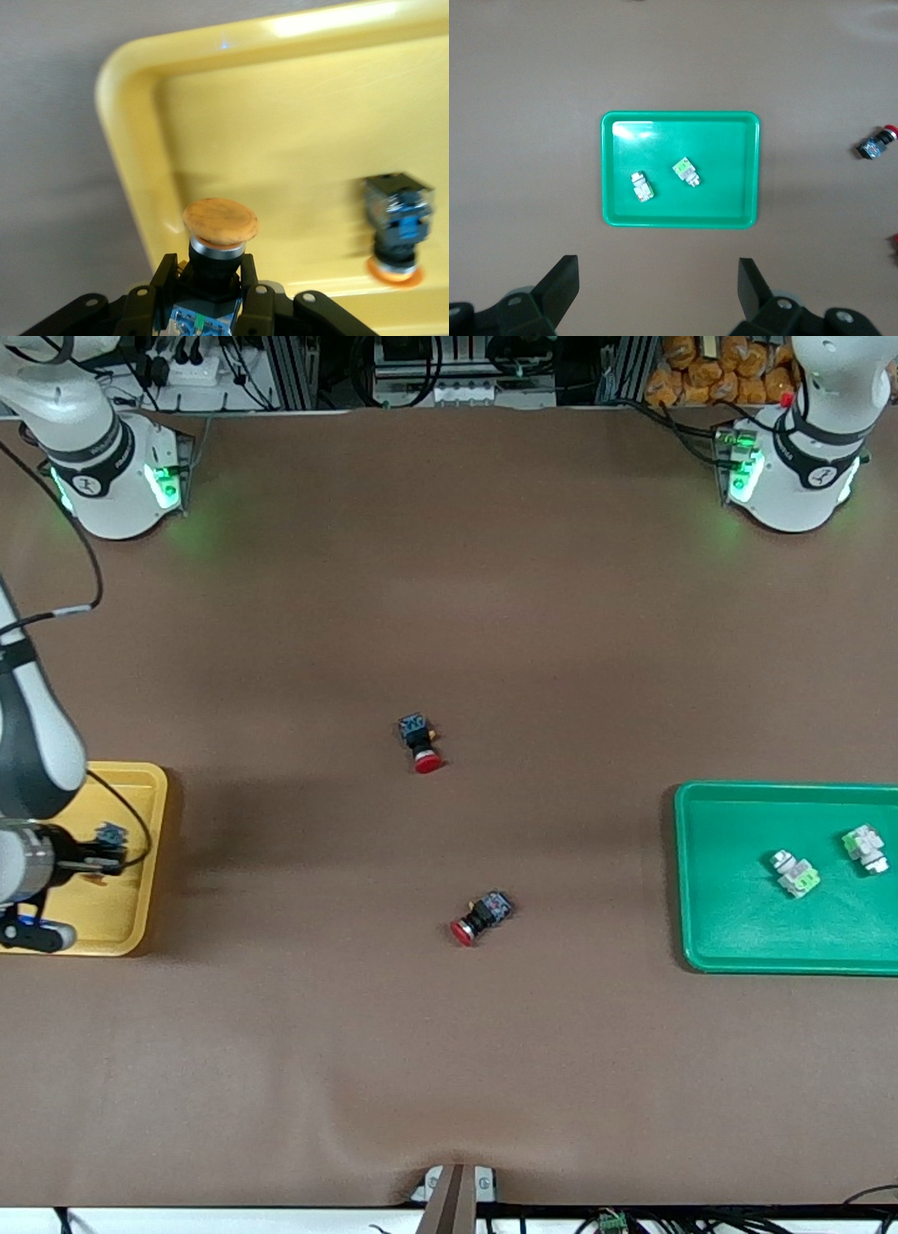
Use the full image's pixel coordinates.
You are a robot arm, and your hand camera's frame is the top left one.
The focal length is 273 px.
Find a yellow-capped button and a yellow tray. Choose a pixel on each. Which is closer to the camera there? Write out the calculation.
Yellow-capped button: at (219, 231), depth ≈ 12.6 cm
Yellow tray: at (209, 119), depth ≈ 18.8 cm
Comparison: 12.6 < 18.8
Answer: yellow-capped button
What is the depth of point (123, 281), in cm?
25.7
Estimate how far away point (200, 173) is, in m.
0.206
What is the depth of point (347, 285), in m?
0.250
